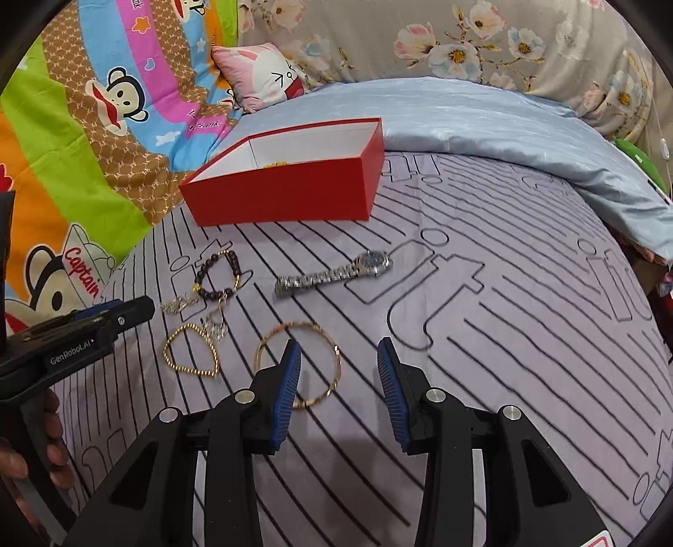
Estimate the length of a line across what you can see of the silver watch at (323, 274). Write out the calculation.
Real span ≈ 9.1 cm
Opposite edges: (275, 286), (390, 259)
Span in pixels = √((390 - 275)² + (286 - 259)²) = 118 px
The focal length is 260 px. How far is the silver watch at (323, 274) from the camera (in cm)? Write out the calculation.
Distance from the camera = focal length × real span / span in pixels = 260 × 9.1 / 118 = 20.1 cm
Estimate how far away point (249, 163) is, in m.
0.40
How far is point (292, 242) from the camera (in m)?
0.24
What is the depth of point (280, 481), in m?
0.11
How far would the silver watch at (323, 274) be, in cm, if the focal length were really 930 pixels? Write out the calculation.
Distance from the camera = focal length × real span / span in pixels = 930 × 9.1 / 118 = 71.7 cm
